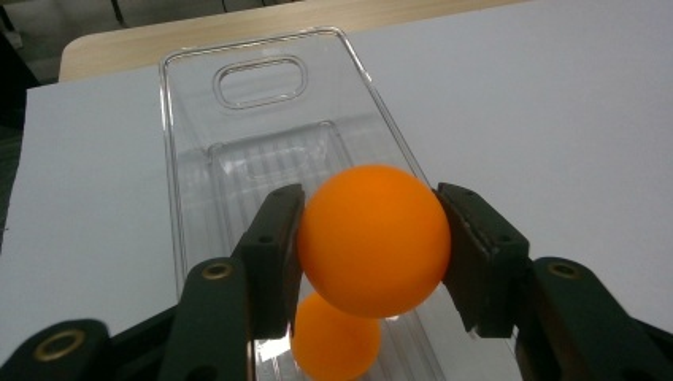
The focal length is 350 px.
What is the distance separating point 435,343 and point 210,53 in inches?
7.57

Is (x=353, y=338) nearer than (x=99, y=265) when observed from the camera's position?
Yes

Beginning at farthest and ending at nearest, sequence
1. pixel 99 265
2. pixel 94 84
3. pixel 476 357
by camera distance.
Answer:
pixel 94 84, pixel 99 265, pixel 476 357

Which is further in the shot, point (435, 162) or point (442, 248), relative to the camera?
point (435, 162)

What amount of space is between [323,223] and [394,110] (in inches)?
7.87

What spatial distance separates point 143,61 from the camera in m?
0.318

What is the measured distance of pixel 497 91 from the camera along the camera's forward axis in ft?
0.912

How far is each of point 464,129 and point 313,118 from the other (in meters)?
0.112

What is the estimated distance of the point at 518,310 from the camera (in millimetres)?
71

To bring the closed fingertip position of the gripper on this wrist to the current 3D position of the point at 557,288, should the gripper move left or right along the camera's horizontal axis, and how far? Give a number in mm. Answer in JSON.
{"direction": "right", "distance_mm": 29}

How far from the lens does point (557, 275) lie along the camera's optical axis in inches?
2.49

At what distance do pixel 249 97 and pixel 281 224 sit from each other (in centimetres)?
21.1

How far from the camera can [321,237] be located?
0.269 ft

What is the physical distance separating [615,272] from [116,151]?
12.79 inches

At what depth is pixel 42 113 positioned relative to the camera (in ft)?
0.834

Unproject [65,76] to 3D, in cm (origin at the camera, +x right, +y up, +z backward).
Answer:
(-24.5, 10.3, -30.9)

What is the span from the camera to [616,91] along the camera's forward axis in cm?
28.3

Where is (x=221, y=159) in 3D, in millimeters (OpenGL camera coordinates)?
(-78, 21, -233)

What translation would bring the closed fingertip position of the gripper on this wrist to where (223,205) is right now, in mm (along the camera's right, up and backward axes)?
(-81, -2, -102)

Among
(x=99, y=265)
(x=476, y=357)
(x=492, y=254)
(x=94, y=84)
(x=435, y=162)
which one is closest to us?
(x=492, y=254)

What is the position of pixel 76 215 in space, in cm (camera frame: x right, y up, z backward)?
(-16.1, -1.5, -21.2)

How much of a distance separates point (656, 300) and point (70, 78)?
0.461 m

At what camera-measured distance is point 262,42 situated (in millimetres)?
189

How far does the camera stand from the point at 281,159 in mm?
235

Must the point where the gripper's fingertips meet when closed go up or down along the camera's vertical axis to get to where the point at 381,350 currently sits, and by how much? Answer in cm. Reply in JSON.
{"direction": "down", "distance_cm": 7.2}

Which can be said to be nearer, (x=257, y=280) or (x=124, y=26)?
(x=257, y=280)

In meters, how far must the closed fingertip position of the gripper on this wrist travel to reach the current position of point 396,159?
0.132
